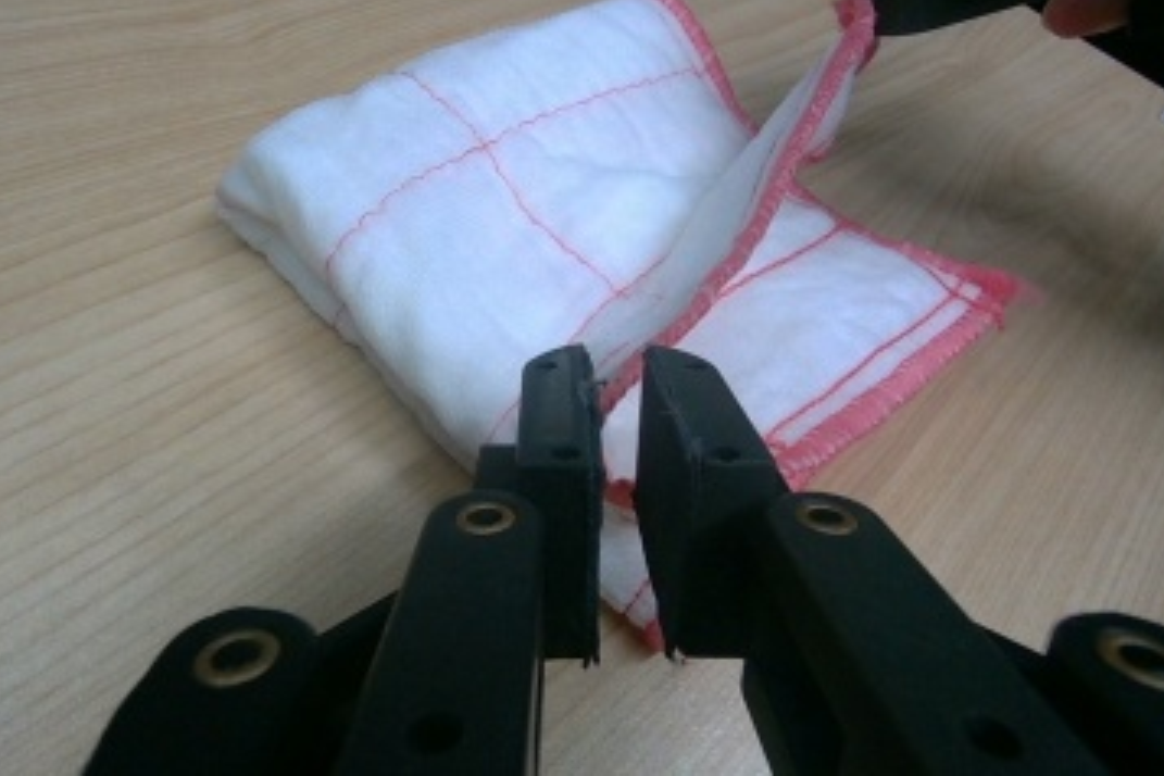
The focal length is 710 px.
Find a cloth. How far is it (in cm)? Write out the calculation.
Position in the image: (539, 197)
Edges: (480, 40), (851, 438)
Apparent span = √((851 − 480)² + (438 − 40)²) = 544 px
Real span ≈ 12.7 cm
Distance from the camera = focal length × real span / apparent span = 710 × 12.7 / 544 = 16.6 cm
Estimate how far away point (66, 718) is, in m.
0.105
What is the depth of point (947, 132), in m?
0.263
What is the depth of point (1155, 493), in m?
0.181
